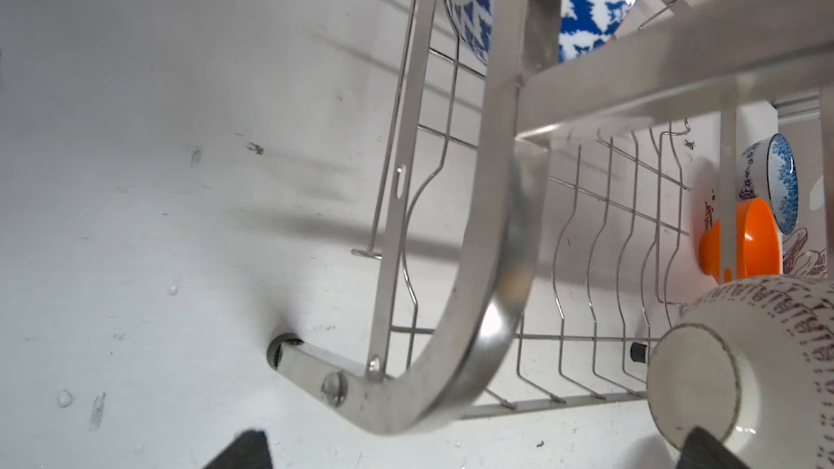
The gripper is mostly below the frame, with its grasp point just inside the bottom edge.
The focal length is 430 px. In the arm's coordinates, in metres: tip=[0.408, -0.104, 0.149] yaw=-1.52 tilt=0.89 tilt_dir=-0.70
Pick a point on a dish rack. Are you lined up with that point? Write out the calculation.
Dish rack: pixel (618, 125)
Where the gripper would land if it went straight down: (425, 431)
Gap right in the image ~ 0.015 m
Gap up in the image ~ 0.065 m
Image right, in the arm's axes = (cos(yaw), sin(yaw)) = (cos(-1.52), sin(-1.52)) = (0.051, -0.999)
Image up, in the arm's axes = (-sin(yaw), cos(yaw)) = (0.999, 0.051)
Move = gap right * image right + gap up * image up = 0.015 * (0.051, -0.999) + 0.065 * (0.999, 0.051) = (0.066, -0.012) m
New position = tip + move = (0.408, -0.104) + (0.066, -0.012) = (0.474, -0.116) m
Length of the move = sqrt(0.066**2 + (-0.012)**2) = 0.067 m
Lined up (within 0.02 m)? 0.067 >= 0.02, so no
